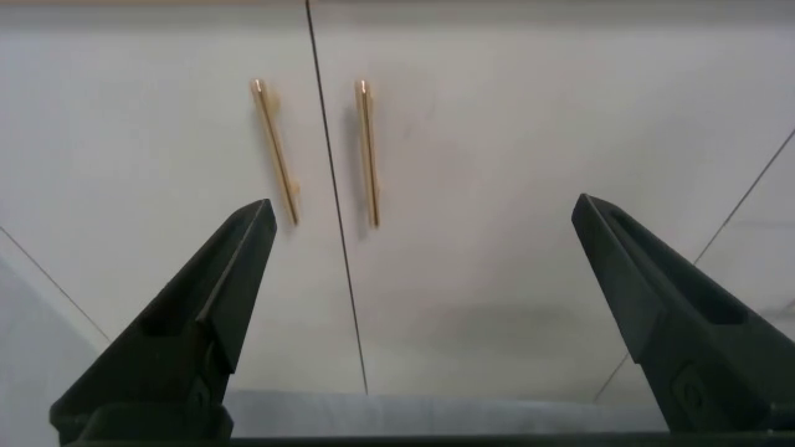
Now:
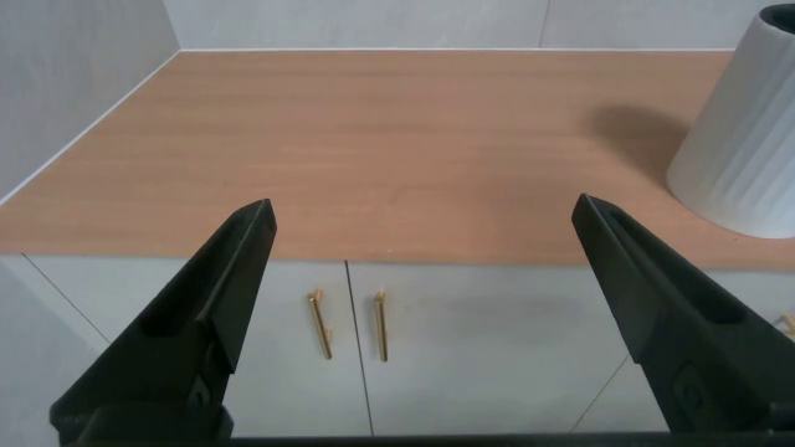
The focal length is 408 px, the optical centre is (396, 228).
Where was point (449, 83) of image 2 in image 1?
out of view
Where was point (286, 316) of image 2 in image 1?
[227, 146]
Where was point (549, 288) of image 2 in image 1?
[640, 69]
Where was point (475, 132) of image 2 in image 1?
out of view
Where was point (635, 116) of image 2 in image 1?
out of view
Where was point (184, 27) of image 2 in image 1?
out of view
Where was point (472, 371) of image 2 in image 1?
[499, 269]
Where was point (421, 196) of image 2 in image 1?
out of view
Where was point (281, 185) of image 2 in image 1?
out of view
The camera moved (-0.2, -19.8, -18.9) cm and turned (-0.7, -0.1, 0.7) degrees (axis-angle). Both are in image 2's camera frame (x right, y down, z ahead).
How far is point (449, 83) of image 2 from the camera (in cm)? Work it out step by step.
Match in image 1: out of view, so can't triangulate
Estimated depth ≈ 75.2 cm
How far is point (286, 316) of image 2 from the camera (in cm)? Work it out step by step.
Match in image 1: (227, 146)
Lens distortion: small
Without the rotation = (227, 146) rotated by (0.7, 0.1, -0.7) degrees = (226, 143)
Parallax in y = 143 − 316 = -173 px
Pixels from centre = 143 − 228 = -85 px
Depth = (focal length × move down − pixels from centre × move ahead) ÷ parallax = (408 × (-19.8) − (-85) × (-18.9)) ÷ (-173) = (-8078.4 − 1606.5) ÷ (-173) = -9684.9 ÷ (-173) = 56.0 cm
